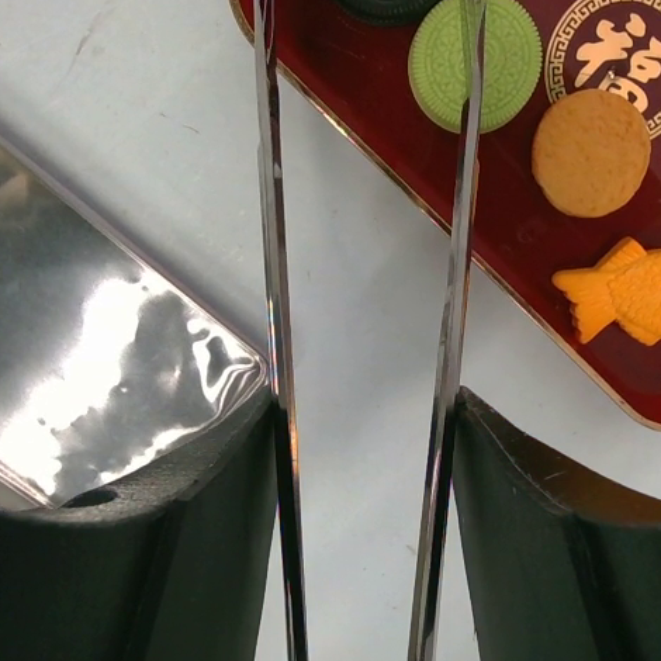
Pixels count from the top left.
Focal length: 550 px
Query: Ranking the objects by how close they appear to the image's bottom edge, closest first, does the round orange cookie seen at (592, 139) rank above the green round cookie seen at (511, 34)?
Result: yes
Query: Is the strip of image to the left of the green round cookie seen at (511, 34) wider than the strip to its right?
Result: yes
